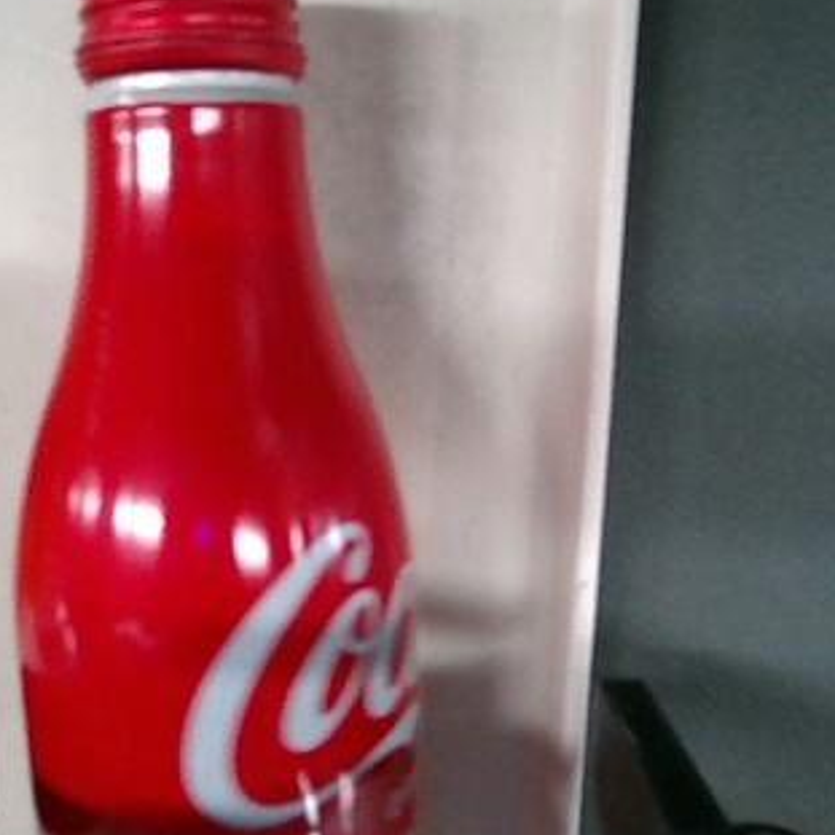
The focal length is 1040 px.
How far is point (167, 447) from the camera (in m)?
0.121
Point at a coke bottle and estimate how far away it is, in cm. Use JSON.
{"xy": [216, 506], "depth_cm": 12.0}
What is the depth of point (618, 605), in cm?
16.8
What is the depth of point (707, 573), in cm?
16.5
